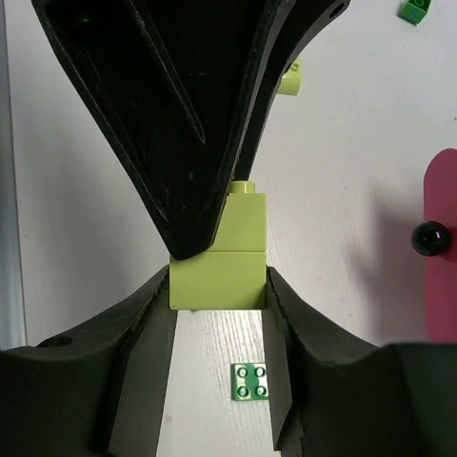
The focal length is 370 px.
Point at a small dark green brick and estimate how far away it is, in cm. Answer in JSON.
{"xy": [414, 13], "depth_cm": 51.2}
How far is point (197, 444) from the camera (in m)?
0.319
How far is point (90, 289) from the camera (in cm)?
34.0
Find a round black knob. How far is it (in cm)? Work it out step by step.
Location: (431, 240)
Opposite edges: (431, 221), (431, 255)
Size in the image = 255 - 221 = 34 px
Real size: about 2.9 cm
Depth = focal length * real size / size in the image = 370 * 2.9 / 34 = 31.6 cm
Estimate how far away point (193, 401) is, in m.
0.329
